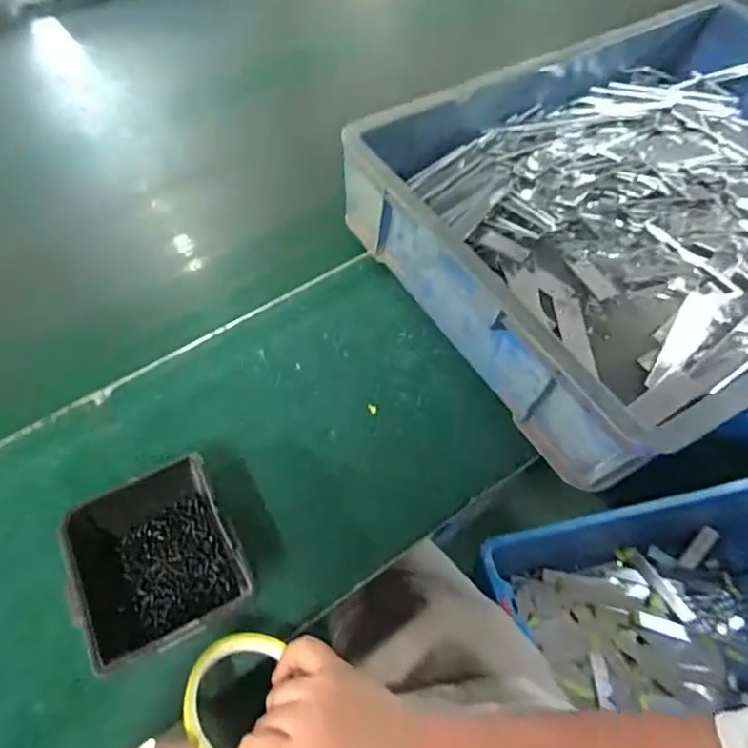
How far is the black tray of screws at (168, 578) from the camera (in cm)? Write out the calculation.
Edges: (73, 618), (240, 543)
Actual size ≈ 14.3 cm
Apparent size = √((240 - 73)² + (618 - 543)²) = 183 px
Focal length ≈ 560 px
Distance from the camera = focal length · actual size / apparent size = 560 · 14.3 / 183 = 43.8 cm
